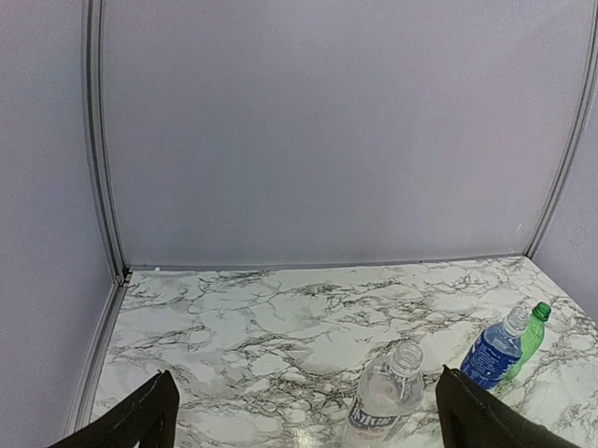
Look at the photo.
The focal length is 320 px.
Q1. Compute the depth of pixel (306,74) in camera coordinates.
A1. 50.8 cm

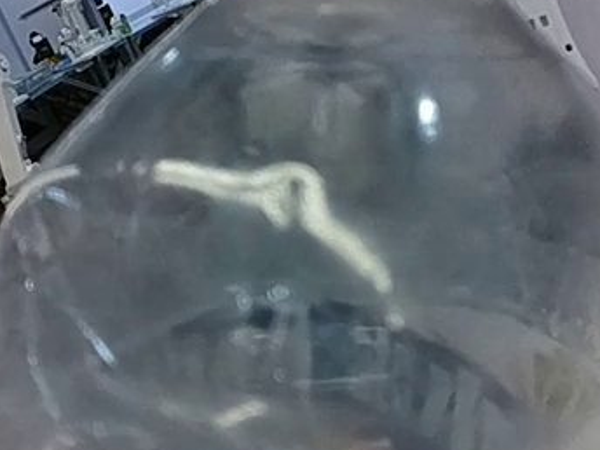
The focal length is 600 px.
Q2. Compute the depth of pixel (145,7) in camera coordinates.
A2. 332.5 cm

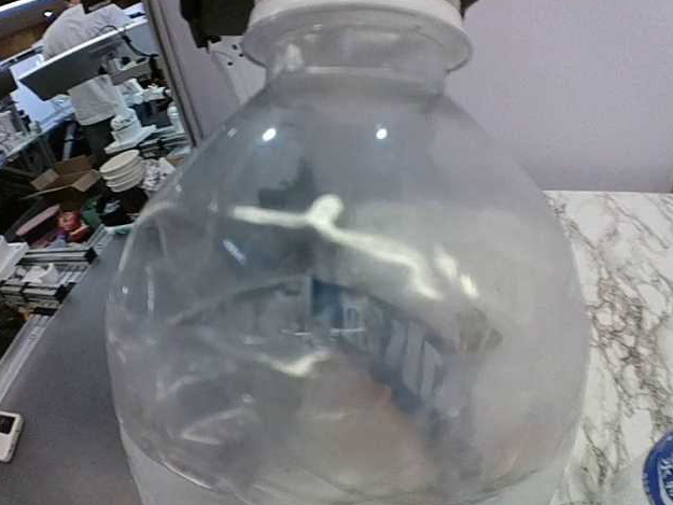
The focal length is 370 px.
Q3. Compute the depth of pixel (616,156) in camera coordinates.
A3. 57.2 cm

